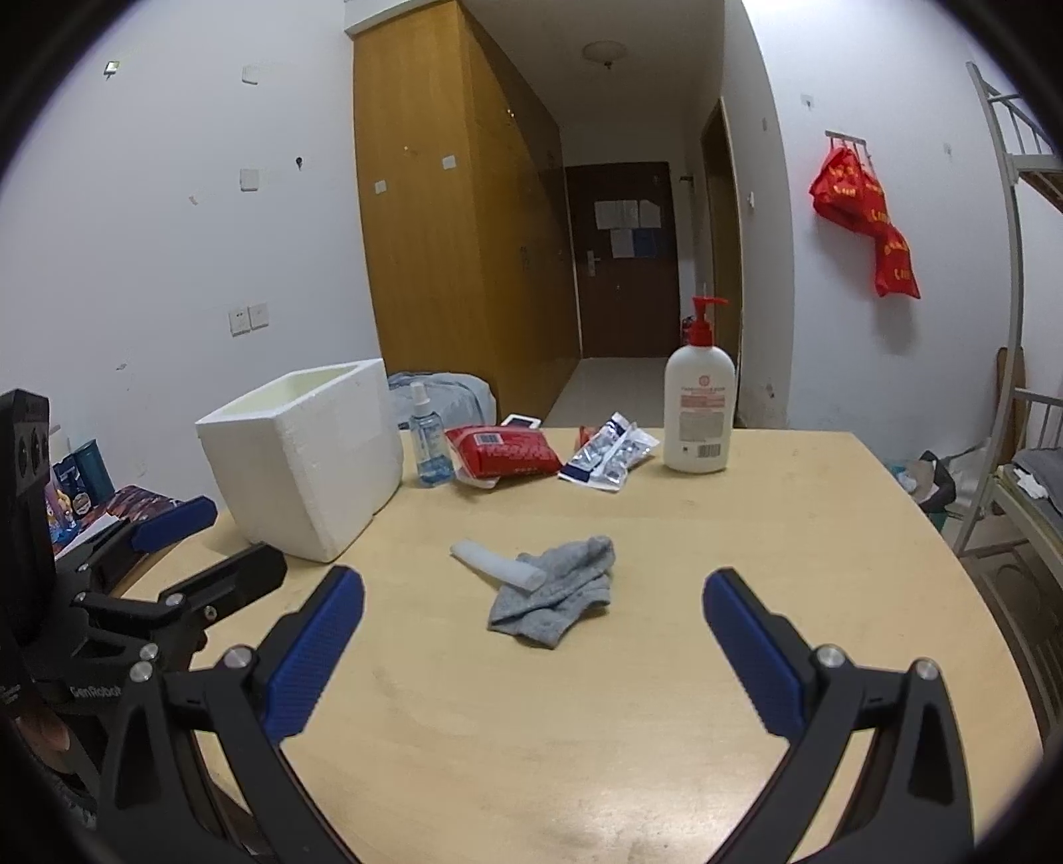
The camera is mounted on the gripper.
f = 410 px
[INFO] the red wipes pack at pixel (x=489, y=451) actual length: 11 centimetres
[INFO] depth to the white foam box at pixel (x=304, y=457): 33 centimetres
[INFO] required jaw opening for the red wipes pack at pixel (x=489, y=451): 6 centimetres
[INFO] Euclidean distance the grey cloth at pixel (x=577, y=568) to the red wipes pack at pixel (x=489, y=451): 19 centimetres
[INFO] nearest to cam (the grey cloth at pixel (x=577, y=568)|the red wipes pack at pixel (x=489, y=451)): the grey cloth
